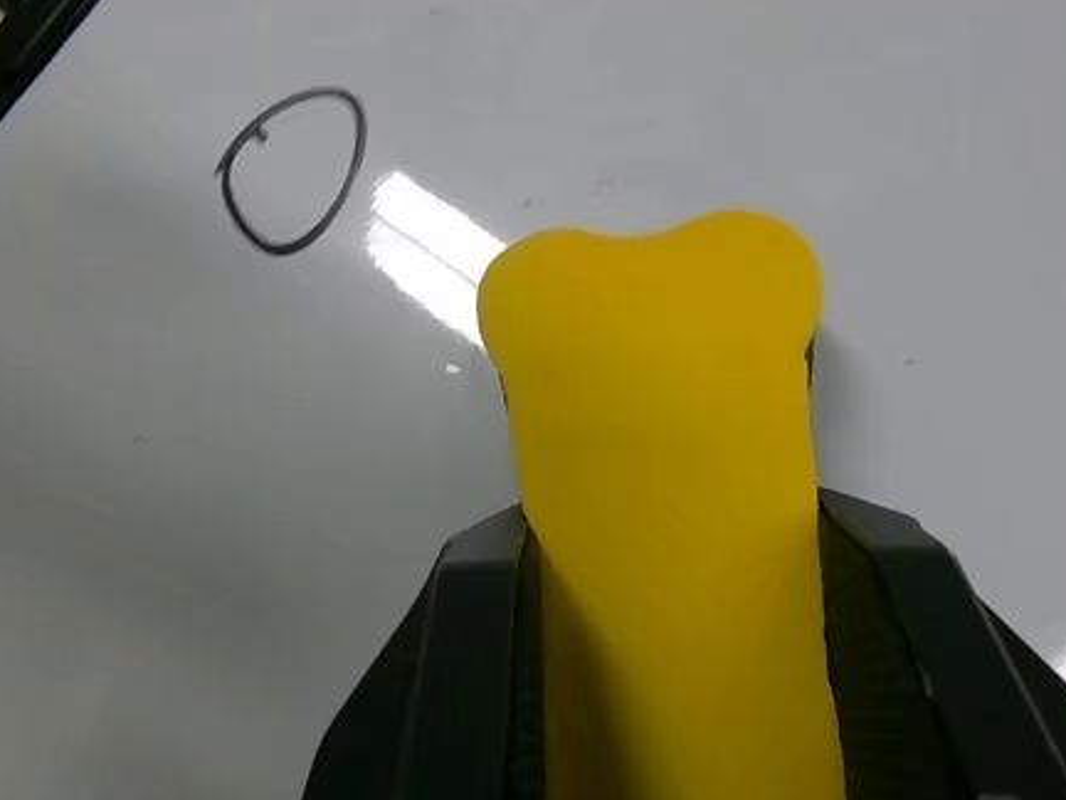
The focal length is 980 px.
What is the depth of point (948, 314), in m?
0.117
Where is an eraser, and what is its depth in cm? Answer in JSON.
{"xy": [667, 551], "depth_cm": 8.9}
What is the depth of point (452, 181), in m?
0.137
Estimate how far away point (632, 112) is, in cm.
13.4
